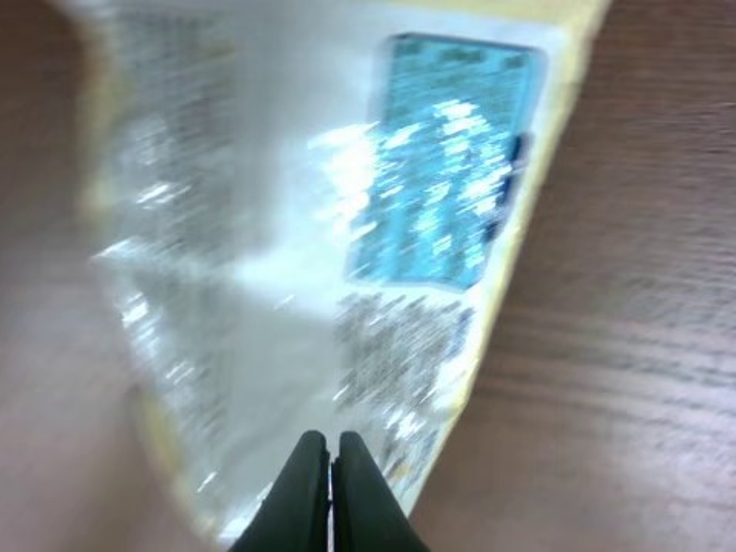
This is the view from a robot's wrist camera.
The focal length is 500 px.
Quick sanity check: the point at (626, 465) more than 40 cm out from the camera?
no

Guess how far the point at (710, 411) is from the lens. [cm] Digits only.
16.1

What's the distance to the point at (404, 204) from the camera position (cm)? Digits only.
14.4

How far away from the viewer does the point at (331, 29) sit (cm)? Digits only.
12.9

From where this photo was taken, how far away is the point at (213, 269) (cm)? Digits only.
17.0

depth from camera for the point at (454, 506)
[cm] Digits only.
20.3

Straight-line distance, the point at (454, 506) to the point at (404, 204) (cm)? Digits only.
13.0

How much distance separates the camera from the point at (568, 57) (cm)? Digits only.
12.4

